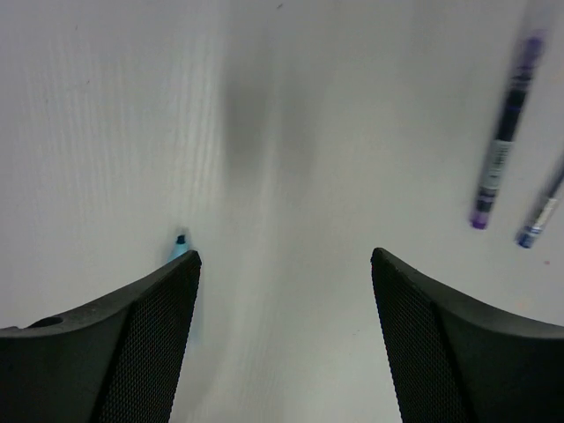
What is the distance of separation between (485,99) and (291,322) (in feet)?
0.640

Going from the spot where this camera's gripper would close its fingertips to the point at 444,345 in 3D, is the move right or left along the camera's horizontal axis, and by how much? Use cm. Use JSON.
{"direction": "right", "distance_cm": 3.8}

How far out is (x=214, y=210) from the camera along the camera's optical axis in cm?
21.8

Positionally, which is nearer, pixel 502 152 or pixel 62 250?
pixel 502 152

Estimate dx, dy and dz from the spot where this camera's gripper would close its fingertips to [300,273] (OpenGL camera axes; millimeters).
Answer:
(11, -24, -92)

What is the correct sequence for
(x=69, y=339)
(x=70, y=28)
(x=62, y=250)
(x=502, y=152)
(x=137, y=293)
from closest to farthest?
(x=69, y=339)
(x=137, y=293)
(x=70, y=28)
(x=502, y=152)
(x=62, y=250)

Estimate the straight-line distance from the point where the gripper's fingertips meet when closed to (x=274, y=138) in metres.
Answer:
0.080

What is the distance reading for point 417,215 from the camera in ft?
0.739

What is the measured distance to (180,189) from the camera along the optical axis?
0.212 metres

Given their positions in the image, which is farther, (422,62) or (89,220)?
(89,220)

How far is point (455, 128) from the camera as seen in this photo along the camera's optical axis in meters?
0.201

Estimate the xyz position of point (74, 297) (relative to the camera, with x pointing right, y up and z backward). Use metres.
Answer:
(-0.151, -0.060, -0.243)

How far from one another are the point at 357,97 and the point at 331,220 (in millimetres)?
77

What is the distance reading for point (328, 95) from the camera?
191mm

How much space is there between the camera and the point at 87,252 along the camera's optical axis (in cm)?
22.8

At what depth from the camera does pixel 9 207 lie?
0.212m

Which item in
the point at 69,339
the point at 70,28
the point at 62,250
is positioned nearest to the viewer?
the point at 69,339

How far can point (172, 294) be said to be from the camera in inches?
4.45

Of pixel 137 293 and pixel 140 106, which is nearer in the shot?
pixel 137 293

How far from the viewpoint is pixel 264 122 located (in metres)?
0.196

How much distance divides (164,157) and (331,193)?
0.338 feet

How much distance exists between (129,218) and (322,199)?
0.122 m

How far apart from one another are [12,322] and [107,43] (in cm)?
21.3

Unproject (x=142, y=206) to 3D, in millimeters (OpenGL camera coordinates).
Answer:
(-91, 4, -216)

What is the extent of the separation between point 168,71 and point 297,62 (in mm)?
69

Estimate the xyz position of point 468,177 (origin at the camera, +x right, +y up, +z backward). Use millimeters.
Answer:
(114, 22, -215)

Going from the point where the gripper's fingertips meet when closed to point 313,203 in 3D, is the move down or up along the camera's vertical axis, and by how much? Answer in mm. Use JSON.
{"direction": "up", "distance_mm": 25}
